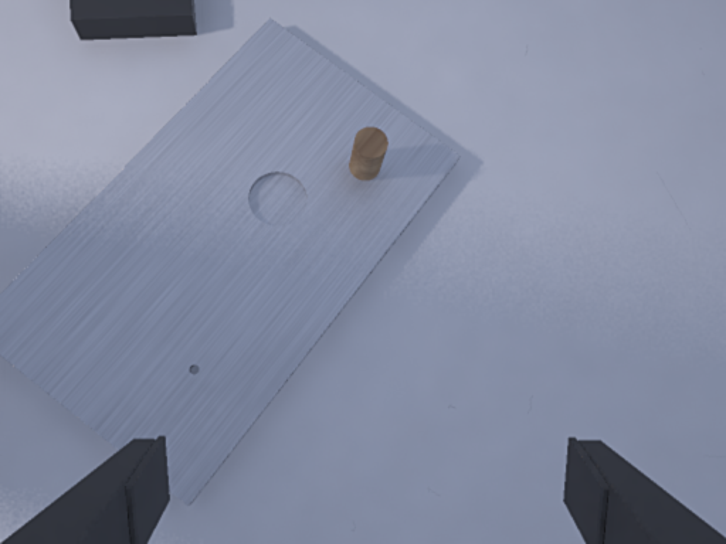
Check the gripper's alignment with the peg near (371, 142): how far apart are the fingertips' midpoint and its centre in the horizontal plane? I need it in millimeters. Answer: 143 mm
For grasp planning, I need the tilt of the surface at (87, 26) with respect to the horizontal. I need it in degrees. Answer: 89°
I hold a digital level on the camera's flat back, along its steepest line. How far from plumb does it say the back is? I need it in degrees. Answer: 74°
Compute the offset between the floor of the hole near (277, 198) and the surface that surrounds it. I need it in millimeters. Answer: 4 mm
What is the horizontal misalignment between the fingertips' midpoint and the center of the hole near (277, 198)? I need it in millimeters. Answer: 126 mm
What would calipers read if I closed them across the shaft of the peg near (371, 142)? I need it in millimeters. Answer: 16 mm
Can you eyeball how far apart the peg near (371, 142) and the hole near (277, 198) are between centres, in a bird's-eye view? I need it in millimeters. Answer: 47 mm
